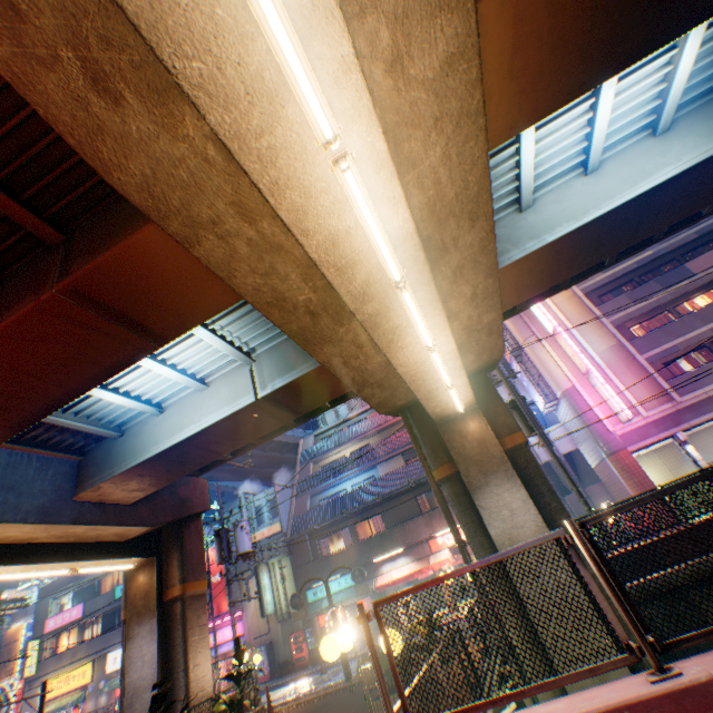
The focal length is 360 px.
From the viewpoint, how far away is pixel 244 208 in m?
4.75

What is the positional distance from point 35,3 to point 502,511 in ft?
42.0

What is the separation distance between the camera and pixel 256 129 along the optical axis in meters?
3.50

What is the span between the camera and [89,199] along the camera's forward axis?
20.7ft

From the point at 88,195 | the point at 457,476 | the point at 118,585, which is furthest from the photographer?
the point at 118,585

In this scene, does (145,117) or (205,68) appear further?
(145,117)

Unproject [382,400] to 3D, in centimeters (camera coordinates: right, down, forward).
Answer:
(81, 135, 1097)

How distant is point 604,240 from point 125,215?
11.0 meters

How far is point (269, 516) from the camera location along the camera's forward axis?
30.2m

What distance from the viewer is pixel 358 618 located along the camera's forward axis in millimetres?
4090

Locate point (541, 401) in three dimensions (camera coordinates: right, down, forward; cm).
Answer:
(1318, 321, 2533)

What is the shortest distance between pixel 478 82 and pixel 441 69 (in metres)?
0.57

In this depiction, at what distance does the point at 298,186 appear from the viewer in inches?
161

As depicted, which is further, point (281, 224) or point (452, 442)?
point (452, 442)

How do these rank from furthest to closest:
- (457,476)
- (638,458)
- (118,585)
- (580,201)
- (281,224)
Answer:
(118,585) > (638,458) > (457,476) > (580,201) > (281,224)

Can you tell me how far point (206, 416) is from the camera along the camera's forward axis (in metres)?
10.7

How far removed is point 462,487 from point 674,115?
11464 mm

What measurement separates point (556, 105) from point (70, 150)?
7.95 metres

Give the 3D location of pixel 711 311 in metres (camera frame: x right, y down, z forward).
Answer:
(21.96, -2.79, 22.06)

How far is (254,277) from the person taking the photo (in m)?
5.71

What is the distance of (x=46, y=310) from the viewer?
5926 millimetres

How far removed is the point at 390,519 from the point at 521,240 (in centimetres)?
2134
